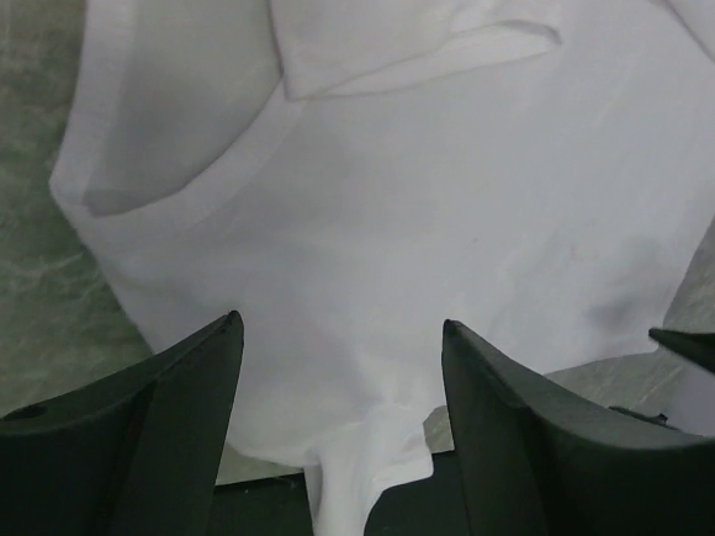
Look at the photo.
**What's the horizontal offset of the white fabric near column 371, row 32 from the tool tip in this view (cm)?**
right: 0.9 centimeters

**Distance from the end of the fingers to the white cloth near column 530, row 200, please. Give it in cm.**
around 21.4 centimeters

**What's the z-distance of the white fabric near column 371, row 32 from the camera (cm)?**
around 20.7 centimeters

